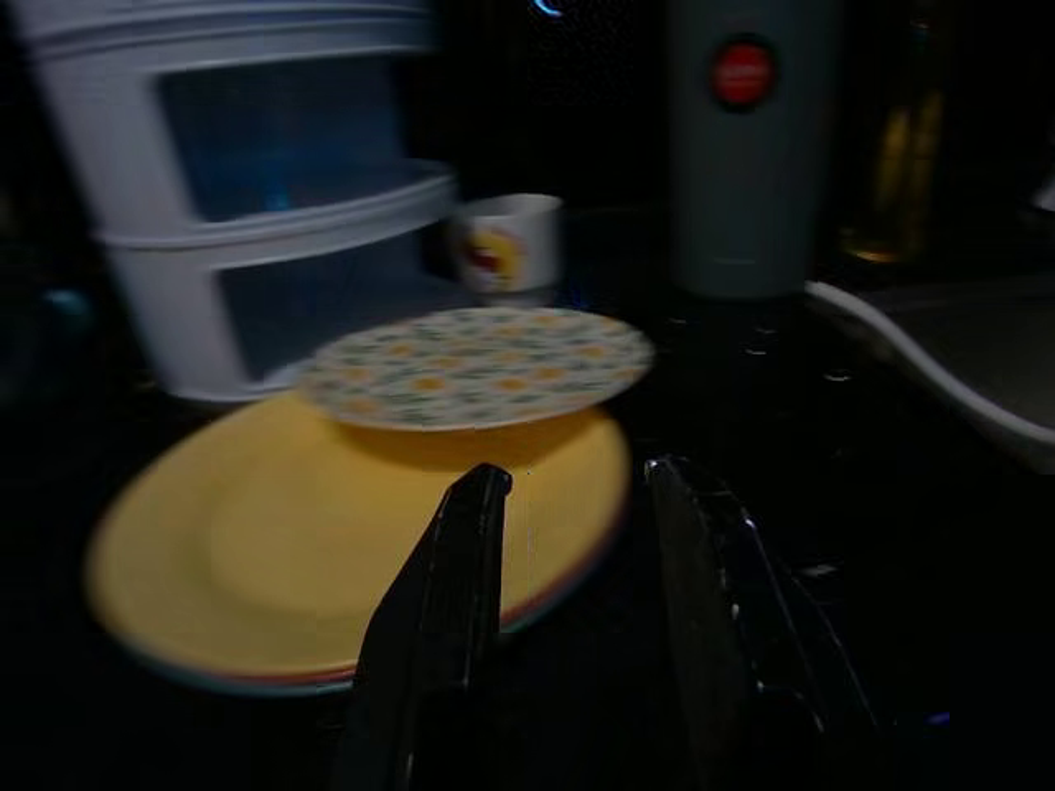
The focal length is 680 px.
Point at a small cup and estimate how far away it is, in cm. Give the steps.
Pixel: (506, 248)
Edges: (454, 248), (557, 248)
Size in the image = 557 - 454 = 103 px
Actual size ≈ 7.8 cm
Depth = focal length · actual size / size in the image = 680 · 7.8 / 103 = 51.5 cm
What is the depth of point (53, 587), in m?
0.28
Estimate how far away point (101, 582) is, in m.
0.24
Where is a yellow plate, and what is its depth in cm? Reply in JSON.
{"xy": [248, 559], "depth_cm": 26.5}
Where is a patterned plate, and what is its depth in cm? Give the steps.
Pixel: (478, 366)
Edges: (301, 380), (652, 356)
Size in the image = √((652 - 301)² + (380 - 356)²) = 352 px
Actual size ≈ 18.6 cm
Depth = focal length · actual size / size in the image = 680 · 18.6 / 352 = 35.9 cm
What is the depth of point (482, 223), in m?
0.48
